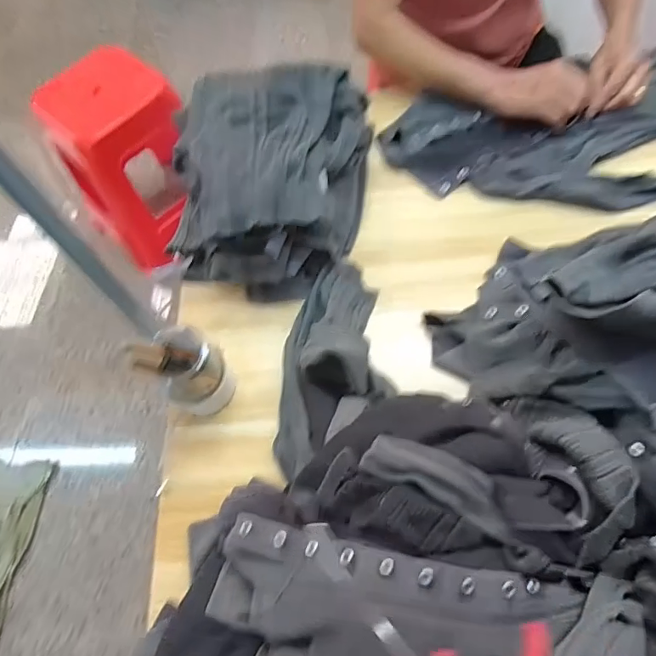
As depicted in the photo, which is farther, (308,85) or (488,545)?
(308,85)

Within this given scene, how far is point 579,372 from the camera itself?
20.87 inches

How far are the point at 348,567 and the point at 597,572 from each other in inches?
9.46

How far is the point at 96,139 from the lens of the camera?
1.293 m

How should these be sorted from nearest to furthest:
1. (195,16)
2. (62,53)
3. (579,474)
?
1. (579,474)
2. (62,53)
3. (195,16)

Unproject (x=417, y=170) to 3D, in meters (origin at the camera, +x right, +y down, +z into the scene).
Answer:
(0.142, -0.250, 0.777)

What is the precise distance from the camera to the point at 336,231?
690 mm

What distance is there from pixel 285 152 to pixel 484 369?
367 millimetres

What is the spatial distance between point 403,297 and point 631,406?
11.94 inches

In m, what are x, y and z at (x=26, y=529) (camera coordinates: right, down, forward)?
(-0.780, 0.523, 1.267)

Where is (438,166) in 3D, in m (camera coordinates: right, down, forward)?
(0.176, -0.257, 0.775)

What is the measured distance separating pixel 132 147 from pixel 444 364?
1.104 m

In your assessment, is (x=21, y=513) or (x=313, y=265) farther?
(x=21, y=513)

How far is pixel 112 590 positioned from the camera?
120.5cm

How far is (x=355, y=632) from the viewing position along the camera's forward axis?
41.8 cm

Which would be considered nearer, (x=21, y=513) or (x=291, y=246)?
(x=291, y=246)

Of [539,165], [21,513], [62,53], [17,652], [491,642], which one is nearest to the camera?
[491,642]

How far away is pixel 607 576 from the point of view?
46.4cm

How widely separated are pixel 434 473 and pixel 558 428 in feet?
0.516

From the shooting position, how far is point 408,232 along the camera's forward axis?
74.4 cm

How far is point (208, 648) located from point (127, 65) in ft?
4.292

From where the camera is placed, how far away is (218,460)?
2.003ft

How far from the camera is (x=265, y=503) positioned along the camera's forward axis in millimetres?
518
